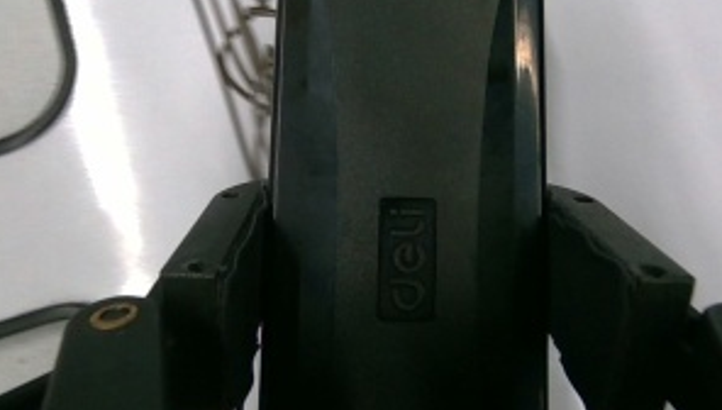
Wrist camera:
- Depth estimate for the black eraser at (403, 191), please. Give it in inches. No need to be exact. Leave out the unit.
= 3
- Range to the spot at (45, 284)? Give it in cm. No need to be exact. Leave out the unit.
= 11
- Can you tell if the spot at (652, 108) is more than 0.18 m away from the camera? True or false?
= false
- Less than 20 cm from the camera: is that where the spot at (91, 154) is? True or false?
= true
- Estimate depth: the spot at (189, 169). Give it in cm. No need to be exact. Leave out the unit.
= 12
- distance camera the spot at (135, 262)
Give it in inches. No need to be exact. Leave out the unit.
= 5
